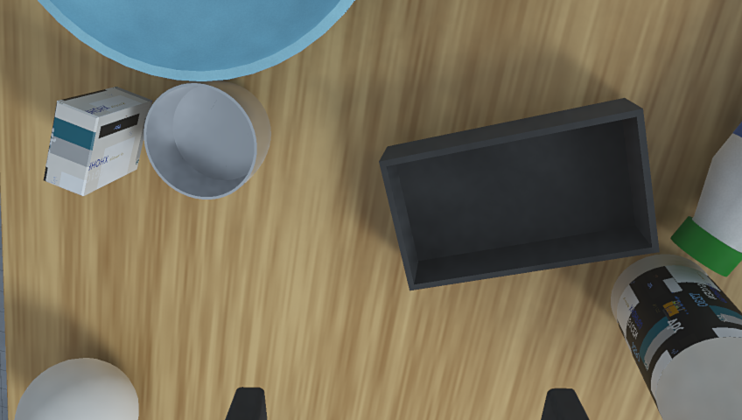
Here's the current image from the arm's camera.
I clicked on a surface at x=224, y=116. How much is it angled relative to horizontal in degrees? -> 0°
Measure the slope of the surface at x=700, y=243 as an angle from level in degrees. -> 39°
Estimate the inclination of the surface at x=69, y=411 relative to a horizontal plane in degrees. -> 49°
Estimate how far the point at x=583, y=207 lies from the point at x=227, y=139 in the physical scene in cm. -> 18.9 cm
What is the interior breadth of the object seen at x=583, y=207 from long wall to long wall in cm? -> 6.2 cm
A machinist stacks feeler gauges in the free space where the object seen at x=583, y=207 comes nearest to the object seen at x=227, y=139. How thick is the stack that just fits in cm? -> 6.0 cm
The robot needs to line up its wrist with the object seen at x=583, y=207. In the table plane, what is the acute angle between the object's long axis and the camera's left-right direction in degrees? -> 13°
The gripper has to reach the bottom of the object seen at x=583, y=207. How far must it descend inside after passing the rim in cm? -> 3.1 cm
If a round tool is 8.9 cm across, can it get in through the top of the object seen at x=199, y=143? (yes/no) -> No
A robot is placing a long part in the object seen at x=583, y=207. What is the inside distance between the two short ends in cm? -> 11.3 cm
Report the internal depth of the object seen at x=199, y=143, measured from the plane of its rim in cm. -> 2.6 cm
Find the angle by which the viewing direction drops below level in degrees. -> 70°
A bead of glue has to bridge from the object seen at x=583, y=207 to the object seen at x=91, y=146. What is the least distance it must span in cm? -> 12.9 cm
